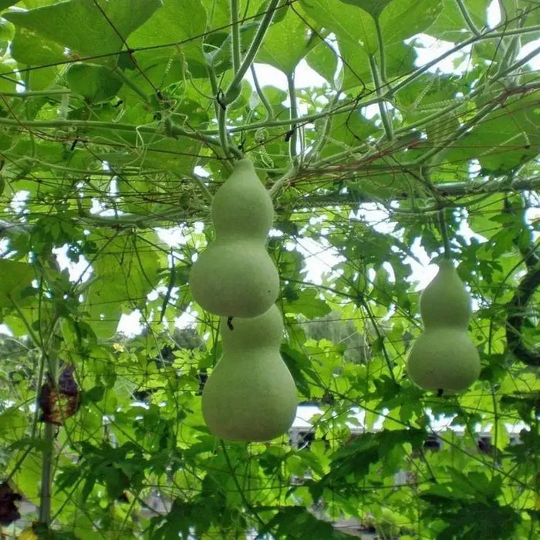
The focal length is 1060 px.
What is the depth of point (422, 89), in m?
2.191
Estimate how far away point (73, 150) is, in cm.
220.5
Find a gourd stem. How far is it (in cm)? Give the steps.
Location: (221, 116)
Edge pixels: (209, 65), (230, 153)
Size in the image = sqrt((230 - 209)^2 + (153 - 65)^2) = 90 px
True size: about 14.0 cm
Depth = focal length * true size / size in the image = 1060 * 14.0 / 90 = 164.9 cm
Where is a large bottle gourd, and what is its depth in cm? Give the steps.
Location: (238, 250)
Edge pixels: (231, 316), (246, 159)
Size in the image = sqrt((246 - 231)^2 + (316 - 159)^2) = 158 px
True size: about 24.5 cm
Depth = focal length * true size / size in the image = 1060 * 24.5 / 158 = 164.4 cm
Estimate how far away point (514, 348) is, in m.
2.449
